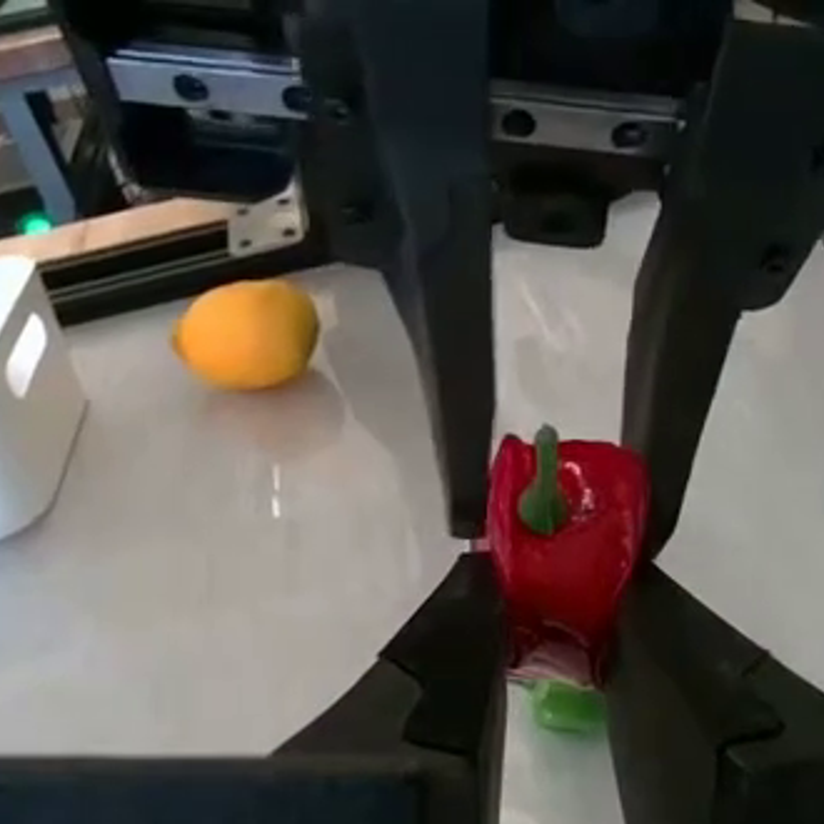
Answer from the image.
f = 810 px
How much length does the red pepper have (centimeters)? Answer in JSON.

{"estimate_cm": 2.9}

How wide must the gripper open to fit around the red pepper (centimeters)? Answer in JSON.

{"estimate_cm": 1.7}

Tell me the distance from the camera to the red pepper. Answer in centimeters. Answer in JSON.

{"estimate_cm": 9.6}

